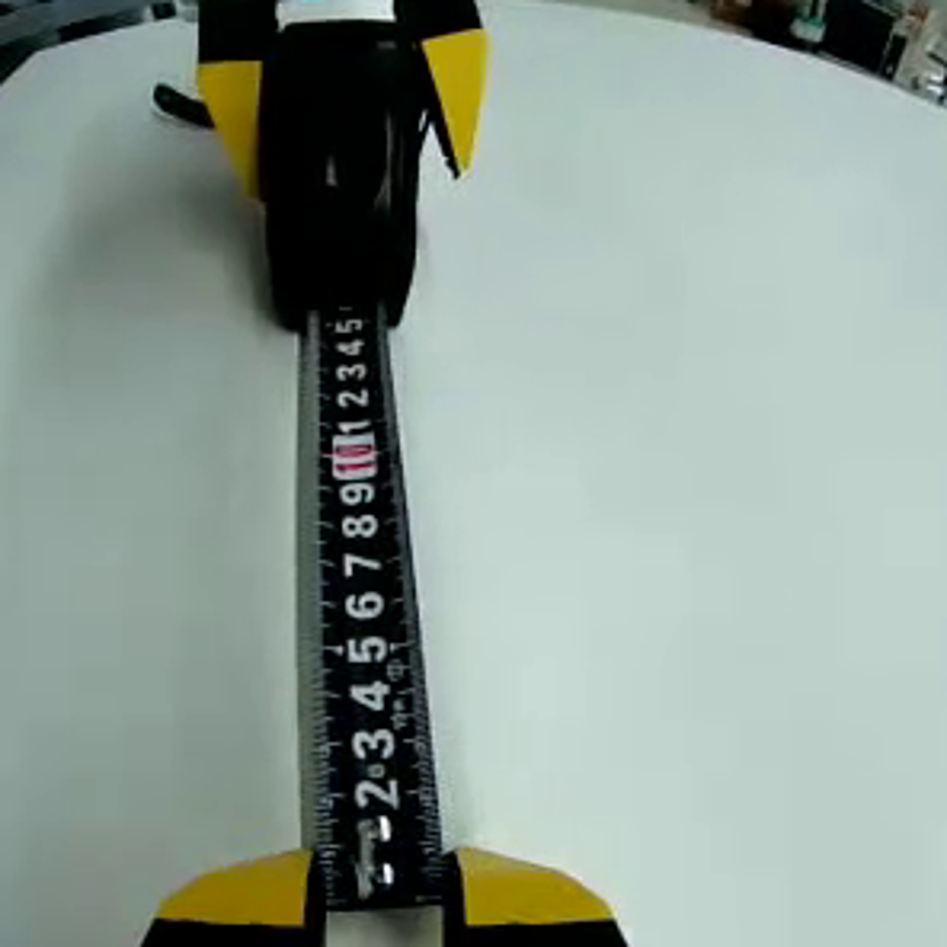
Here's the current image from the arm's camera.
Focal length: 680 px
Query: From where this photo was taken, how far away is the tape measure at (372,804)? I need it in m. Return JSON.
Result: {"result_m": 0.121}
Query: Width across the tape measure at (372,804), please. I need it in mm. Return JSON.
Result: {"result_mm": 22}
